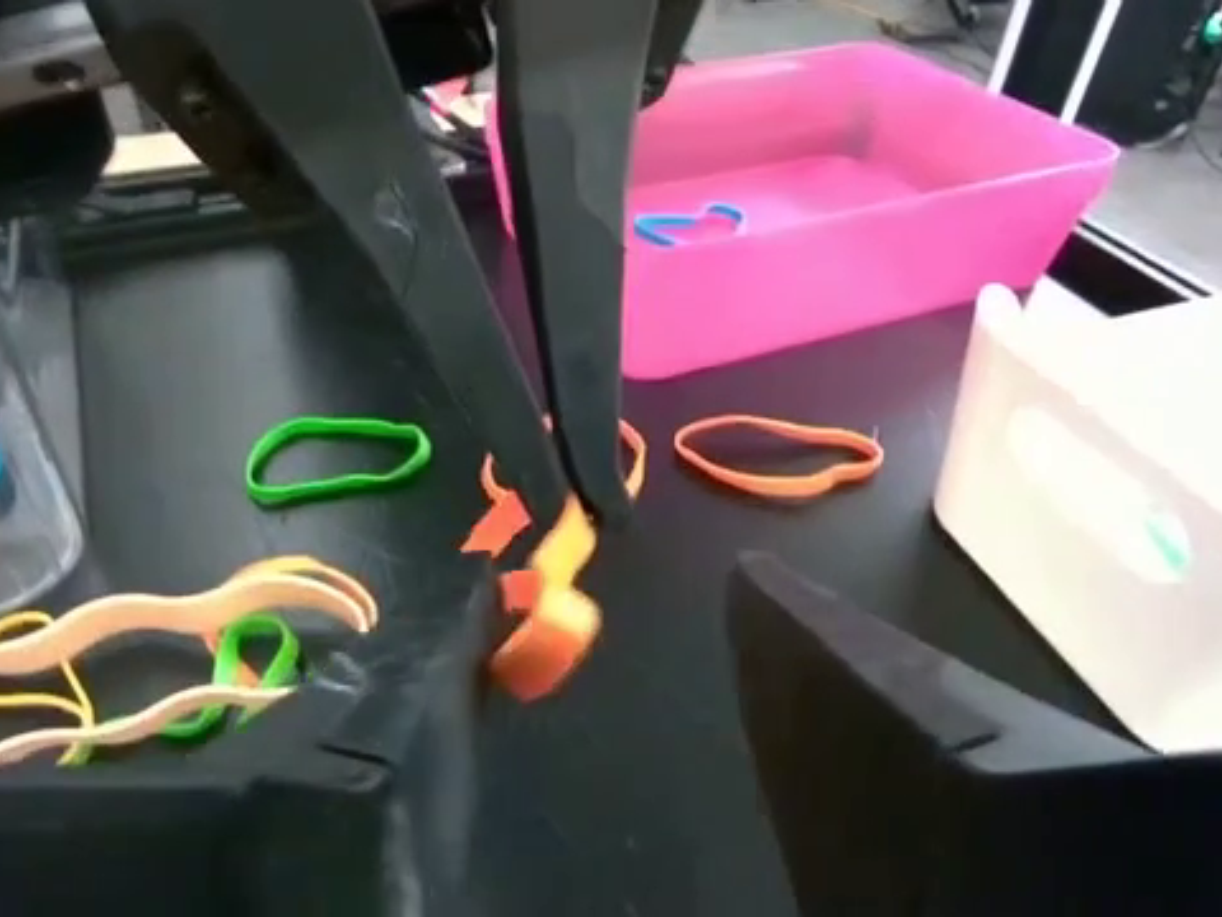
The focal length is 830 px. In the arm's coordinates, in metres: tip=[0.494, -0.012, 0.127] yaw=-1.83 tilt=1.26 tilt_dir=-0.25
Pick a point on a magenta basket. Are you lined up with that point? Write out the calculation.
Magenta basket: pixel (884, 212)
Going straight down, the gripper lands: below the picture
Gap right in the picture ≈ 0.126 m
Gap up in the picture ≈ 0.252 m
Picture right, in the arm's axes = (cos(yaw), sin(yaw)) = (cos(-1.83), sin(-1.83)) = (-0.256, -0.967)
Picture up, in the arm's axes = (-sin(yaw), cos(yaw)) = (0.967, -0.256)
Move = gap right × picture right + gap up × picture up = 0.126 × (-0.256, -0.967) + 0.252 × (0.967, -0.256) = (0.211, -0.186) m
Goal = tip + move = (0.494, -0.012) + (0.211, -0.186) = (0.705, -0.198) m
Length of the move = √(0.211² + (-0.186)²) = 0.281 m
Lined up (within 0.02 m)? 0.281 ≥ 0.02, so no
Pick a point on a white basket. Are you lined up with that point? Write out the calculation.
White basket: pixel (1154, 482)
Going straight down, the gripper lands: below the picture
Gap right in the picture ≈ 0.137 m
Gap up in the picture ≈ 0.078 m
Picture right, in the arm's axes = (cos(yaw), sin(yaw)) = (cos(-1.83), sin(-1.83)) = (-0.256, -0.967)
Picture up, in the arm's axes = (-sin(yaw), cos(yaw)) = (0.967, -0.256)
Move = gap right × picture right + gap up × picture up = 0.137 × (-0.256, -0.967) + 0.078 × (0.967, -0.256) = (0.040, -0.152) m
Goal = tip + move = (0.494, -0.012) + (0.040, -0.152) = (0.534, -0.164) m
Length of the move = √(0.040² + (-0.152)²) = 0.157 m
Lined up (within 0.02 m)? 0.157 ≥ 0.02, so no
